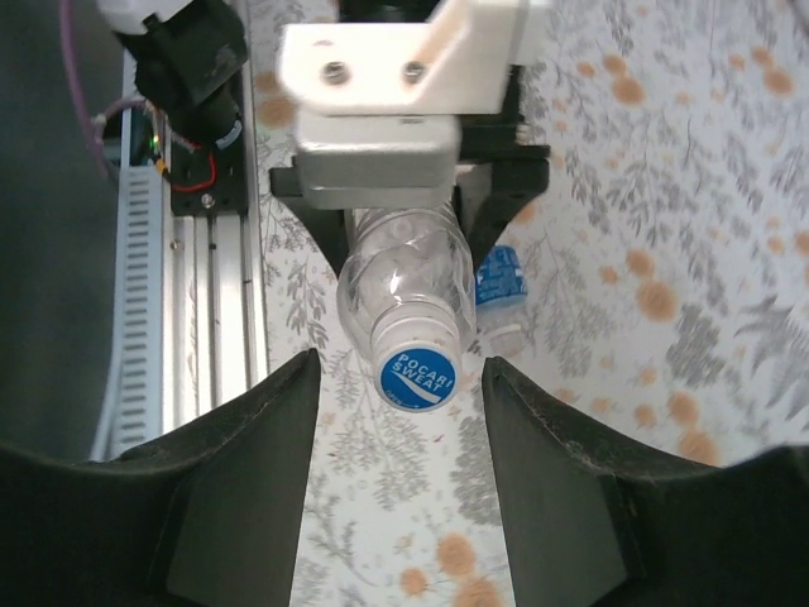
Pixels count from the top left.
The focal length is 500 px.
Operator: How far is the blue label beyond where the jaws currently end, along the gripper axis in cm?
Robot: 20 centimetres.
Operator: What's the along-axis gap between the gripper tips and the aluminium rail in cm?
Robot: 20 centimetres.
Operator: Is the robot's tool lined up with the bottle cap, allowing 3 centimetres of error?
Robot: Yes.
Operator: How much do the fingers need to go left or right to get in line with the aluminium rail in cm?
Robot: 17 centimetres to the left.
